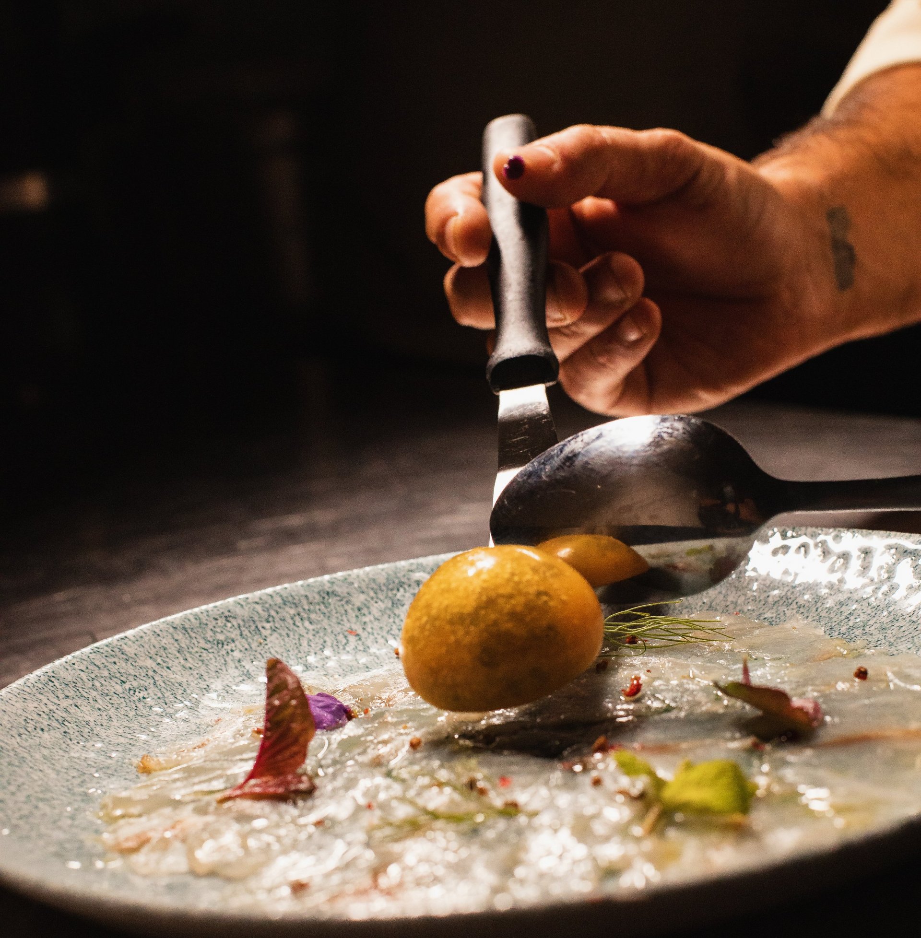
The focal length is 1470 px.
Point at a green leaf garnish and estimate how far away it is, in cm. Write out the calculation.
Location: (690, 789)
Edge pixels: (621, 770), (754, 792)
Size in the image = sqrt((754 - 621)**2 + (792 - 770)**2) = 135 px
Real size ~ 3.3 cm
Depth = focal length * real size / size in the image = 1470 * 3.3 / 135 = 35.9 cm
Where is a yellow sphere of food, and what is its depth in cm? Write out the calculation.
Location: (500, 628)
Edge pixels: (400, 659), (597, 600)
Size in the image = sqrt((597 - 400)**2 + (659 - 600)**2) = 206 px
Real size ~ 6.0 cm
Depth = focal length * real size / size in the image = 1470 * 6.0 / 206 = 42.8 cm
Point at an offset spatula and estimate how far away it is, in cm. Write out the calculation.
Location: (517, 309)
Edge pixels: (494, 503), (508, 114)
Size in the image = sqrt((508 - 494)**2 + (503 - 114)**2) = 389 px
Real size ~ 14.9 cm
Depth = focal length * real size / size in the image = 1470 * 14.9 / 389 = 56.3 cm
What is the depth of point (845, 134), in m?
0.848
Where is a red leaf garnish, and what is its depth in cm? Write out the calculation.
Location: (279, 740)
Edge pixels: (270, 796), (287, 665)
Size in the image = sqrt((287 - 270)**2 + (796 - 665)**2) = 132 px
Real size ~ 3.7 cm
Depth = focal length * real size / size in the image = 1470 * 3.7 / 132 = 41.2 cm
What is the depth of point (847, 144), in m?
0.835
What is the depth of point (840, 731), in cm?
40.3
